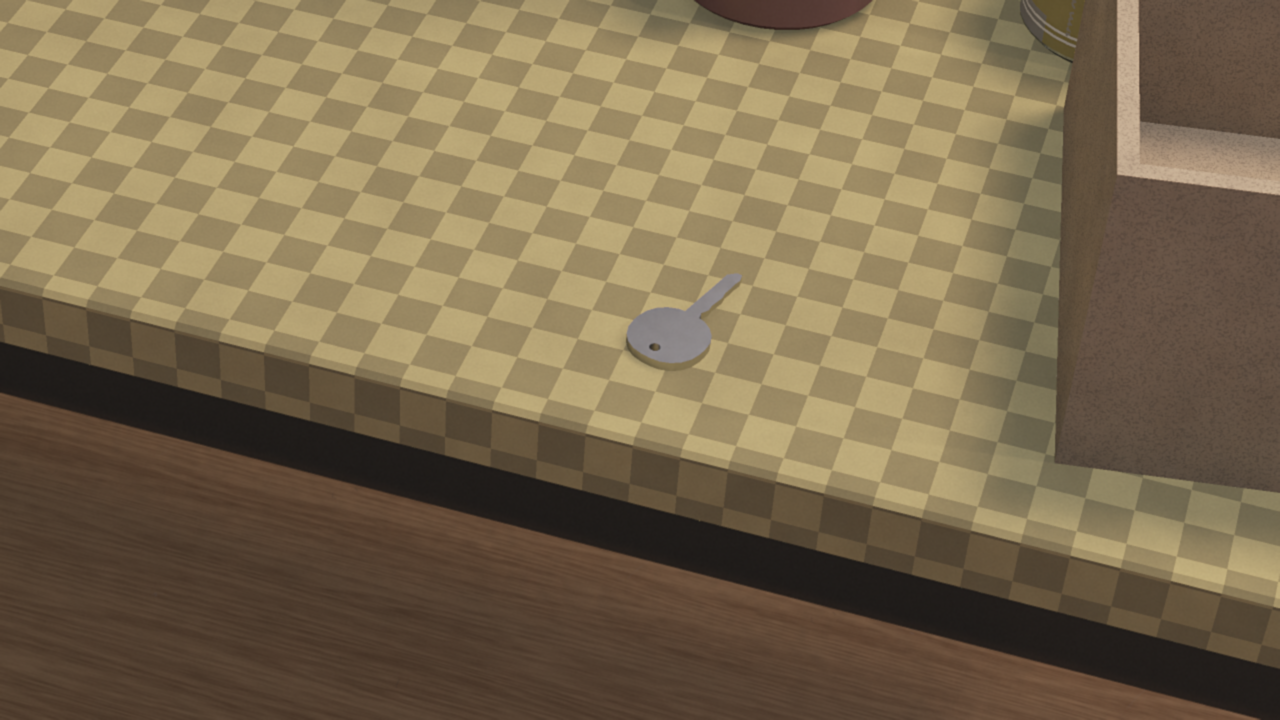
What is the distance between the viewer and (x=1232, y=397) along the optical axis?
2.969 ft

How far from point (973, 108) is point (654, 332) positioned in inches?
7.41

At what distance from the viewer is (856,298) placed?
3.249 ft

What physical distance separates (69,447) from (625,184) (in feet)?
3.625

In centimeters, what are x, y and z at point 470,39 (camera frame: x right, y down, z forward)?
(-6.5, -12.3, 109.3)

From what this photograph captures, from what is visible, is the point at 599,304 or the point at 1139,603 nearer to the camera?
the point at 1139,603

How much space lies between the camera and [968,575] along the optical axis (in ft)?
3.028

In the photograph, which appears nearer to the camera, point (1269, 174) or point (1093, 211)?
point (1093, 211)

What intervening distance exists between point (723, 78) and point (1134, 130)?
24.7cm

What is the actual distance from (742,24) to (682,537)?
0.901 metres

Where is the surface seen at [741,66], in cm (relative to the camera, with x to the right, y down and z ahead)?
(3.9, -11.3, 109.0)

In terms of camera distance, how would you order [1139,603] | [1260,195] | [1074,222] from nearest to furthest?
[1260,195], [1139,603], [1074,222]

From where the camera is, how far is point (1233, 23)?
3.414 feet

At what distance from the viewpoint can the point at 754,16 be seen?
1.103 metres

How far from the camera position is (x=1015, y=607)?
6.312ft

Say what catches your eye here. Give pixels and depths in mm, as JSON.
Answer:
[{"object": "key", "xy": [677, 330], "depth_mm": 966}]

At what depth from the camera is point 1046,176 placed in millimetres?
1050

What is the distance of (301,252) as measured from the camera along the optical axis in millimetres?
991
